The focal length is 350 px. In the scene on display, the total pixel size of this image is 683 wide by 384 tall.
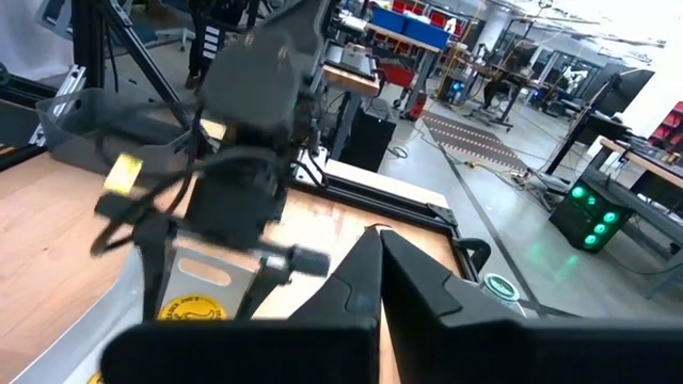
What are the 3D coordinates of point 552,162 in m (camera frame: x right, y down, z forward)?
(2.529, -0.345, 4.135)

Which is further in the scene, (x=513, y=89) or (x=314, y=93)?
(x=513, y=89)

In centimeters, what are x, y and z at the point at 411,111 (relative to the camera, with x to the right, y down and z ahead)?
(97.4, -110.6, 480.8)

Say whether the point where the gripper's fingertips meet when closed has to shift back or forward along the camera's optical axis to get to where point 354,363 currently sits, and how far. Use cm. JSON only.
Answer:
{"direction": "back", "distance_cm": 7.3}

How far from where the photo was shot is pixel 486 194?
3.431 meters

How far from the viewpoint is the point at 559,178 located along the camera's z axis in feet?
13.408

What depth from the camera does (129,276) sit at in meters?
0.346

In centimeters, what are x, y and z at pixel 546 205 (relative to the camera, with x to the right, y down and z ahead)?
(215.6, 14.5, 361.9)

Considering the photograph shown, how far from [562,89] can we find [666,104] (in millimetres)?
2156

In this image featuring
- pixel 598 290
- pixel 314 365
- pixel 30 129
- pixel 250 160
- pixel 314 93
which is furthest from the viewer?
pixel 598 290

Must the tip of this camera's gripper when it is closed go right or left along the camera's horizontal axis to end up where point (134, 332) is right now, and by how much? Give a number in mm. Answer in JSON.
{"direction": "left", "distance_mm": 32}

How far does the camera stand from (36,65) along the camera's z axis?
2270mm

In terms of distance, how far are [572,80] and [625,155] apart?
8.535ft

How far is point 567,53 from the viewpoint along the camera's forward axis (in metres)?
4.926

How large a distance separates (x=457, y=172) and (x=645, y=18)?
309.7 cm

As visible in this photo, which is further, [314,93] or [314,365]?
[314,93]

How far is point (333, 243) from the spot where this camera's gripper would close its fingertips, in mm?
471

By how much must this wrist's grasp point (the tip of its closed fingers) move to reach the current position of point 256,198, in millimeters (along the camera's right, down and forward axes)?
(-69, -13, 133)

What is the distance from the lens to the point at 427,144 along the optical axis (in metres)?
4.221

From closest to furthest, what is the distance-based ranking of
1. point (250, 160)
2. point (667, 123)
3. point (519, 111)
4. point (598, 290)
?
point (250, 160), point (598, 290), point (667, 123), point (519, 111)

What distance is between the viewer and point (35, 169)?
1.646ft

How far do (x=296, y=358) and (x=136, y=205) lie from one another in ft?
0.850

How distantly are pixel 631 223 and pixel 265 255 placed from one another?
3.837 m

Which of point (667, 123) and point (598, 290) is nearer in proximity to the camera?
point (598, 290)

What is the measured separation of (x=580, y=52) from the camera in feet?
15.838

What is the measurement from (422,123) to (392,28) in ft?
4.443

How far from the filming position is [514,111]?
19.452 ft
